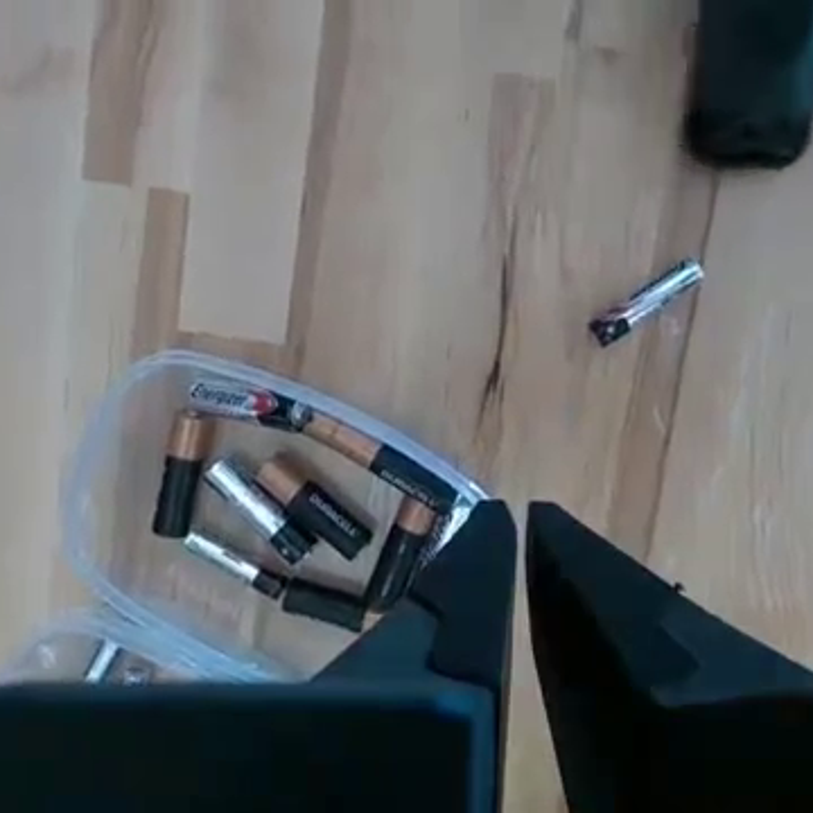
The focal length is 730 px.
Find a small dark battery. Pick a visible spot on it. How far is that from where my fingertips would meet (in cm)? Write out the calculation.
Where the fingertips would meet: at (525, 540), depth: about 11.0 cm
Small dark battery: at (409, 534), depth: about 26.4 cm
Ahead = object depth - fingertip depth = 26.4 - 11.0 = 15.4 cm
Right of the fingertips: about -2.7 cm
Down from the fingertips: about 2.5 cm
Distance = sqrt(ahead^2 + right^2 + down^2) = sqrt(15.4^2 + (-2.7)^2 + 2.5^2) = 15.8 cm
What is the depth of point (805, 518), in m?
0.267
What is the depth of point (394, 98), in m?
0.266
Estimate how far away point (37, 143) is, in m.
0.277
